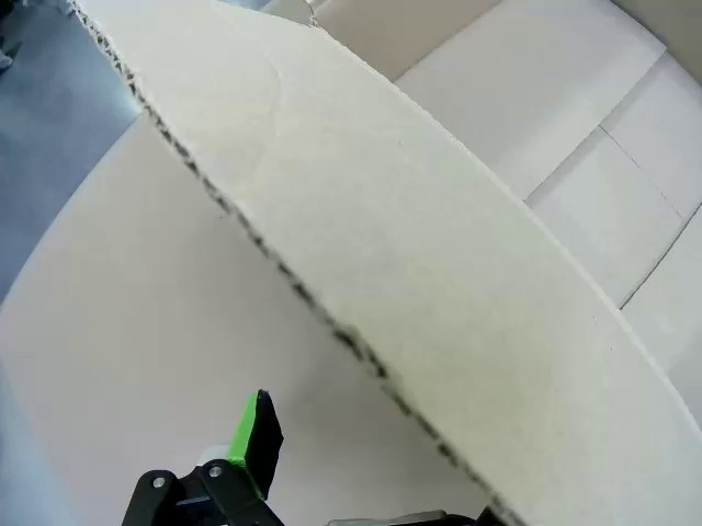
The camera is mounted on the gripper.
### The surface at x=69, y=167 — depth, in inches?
57.7 inches

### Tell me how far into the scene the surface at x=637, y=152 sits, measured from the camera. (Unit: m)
0.220 meters

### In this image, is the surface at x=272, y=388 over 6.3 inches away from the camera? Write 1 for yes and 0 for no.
1

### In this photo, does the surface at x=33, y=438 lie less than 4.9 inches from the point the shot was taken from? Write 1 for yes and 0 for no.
0

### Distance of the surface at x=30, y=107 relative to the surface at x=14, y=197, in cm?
58.1 centimeters

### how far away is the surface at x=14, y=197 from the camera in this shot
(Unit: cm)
156.6 centimeters

